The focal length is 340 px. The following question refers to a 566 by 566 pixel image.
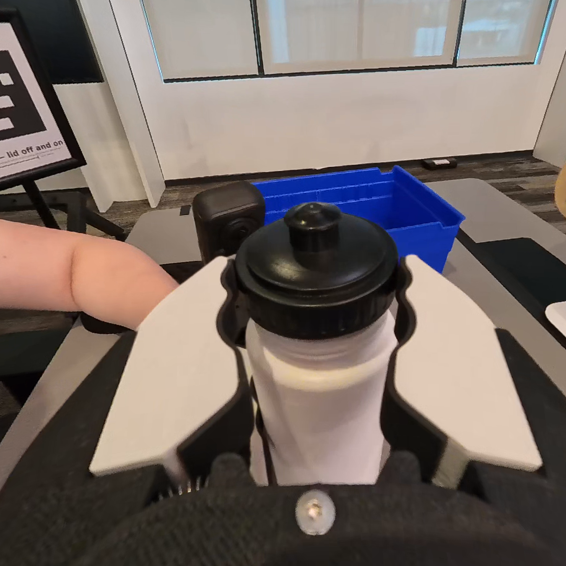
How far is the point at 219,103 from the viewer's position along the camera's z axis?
2605mm

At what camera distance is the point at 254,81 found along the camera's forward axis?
252.8 centimetres

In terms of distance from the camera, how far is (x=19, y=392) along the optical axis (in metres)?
0.642

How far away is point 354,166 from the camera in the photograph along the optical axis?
292.4cm

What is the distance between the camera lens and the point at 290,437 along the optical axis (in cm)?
15.9

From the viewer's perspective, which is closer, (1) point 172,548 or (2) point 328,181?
(1) point 172,548

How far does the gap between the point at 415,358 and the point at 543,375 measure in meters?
0.029

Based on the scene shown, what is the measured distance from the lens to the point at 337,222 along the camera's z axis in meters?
0.120

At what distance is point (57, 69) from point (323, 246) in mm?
1473

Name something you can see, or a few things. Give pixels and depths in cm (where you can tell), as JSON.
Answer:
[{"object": "bottle", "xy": [319, 410], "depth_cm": 14.0}, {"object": "screw lid", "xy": [317, 279], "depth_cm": 11.6}, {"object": "open bin", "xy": [410, 218]}]

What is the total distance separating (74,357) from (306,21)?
9.185 feet

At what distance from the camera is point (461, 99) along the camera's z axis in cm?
263.8

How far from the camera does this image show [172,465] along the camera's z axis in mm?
65

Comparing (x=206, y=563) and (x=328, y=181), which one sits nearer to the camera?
(x=206, y=563)

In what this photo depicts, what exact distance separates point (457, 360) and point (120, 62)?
2893 mm

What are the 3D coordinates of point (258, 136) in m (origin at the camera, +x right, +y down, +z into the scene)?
(-0.166, -1.182, 2.752)

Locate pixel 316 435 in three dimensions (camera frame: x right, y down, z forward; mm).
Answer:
(17, 68, 152)
